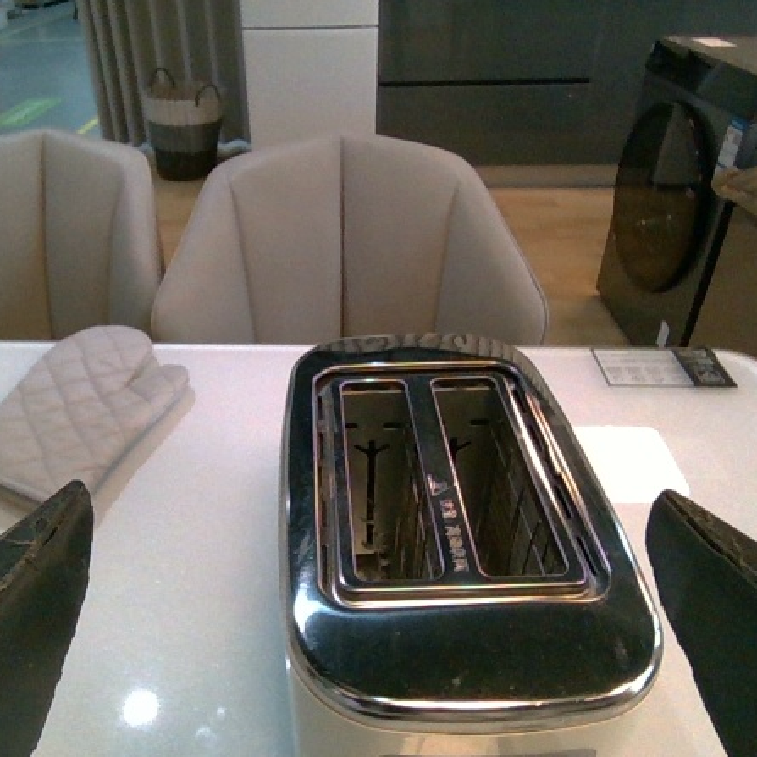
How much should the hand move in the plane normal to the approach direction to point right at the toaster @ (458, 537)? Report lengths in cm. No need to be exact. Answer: 6 centimetres right; 15 centimetres down
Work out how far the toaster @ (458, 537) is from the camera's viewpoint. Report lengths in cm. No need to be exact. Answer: about 30 centimetres
